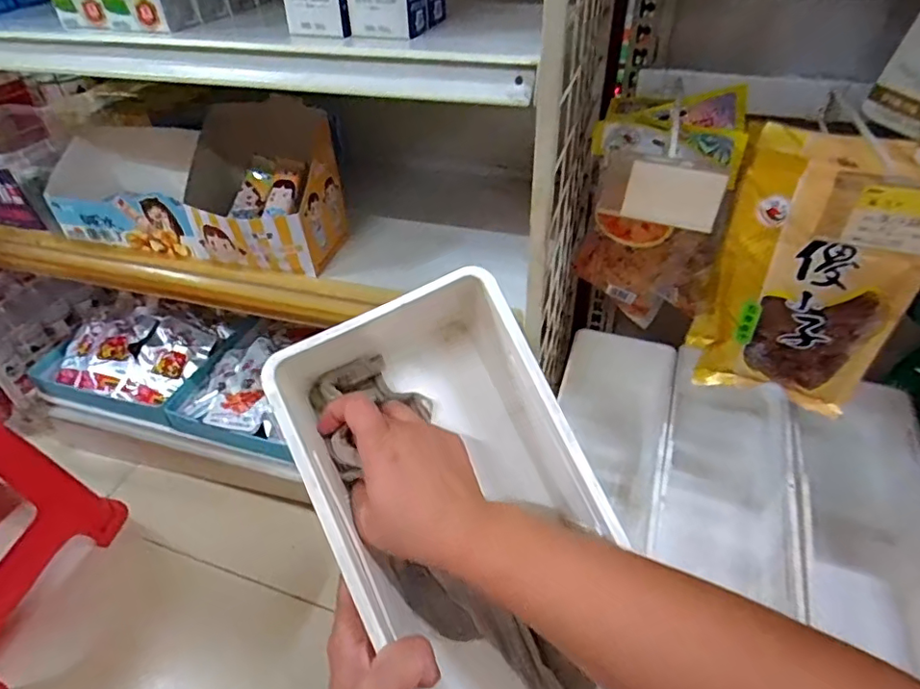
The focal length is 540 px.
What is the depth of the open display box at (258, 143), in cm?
62.7
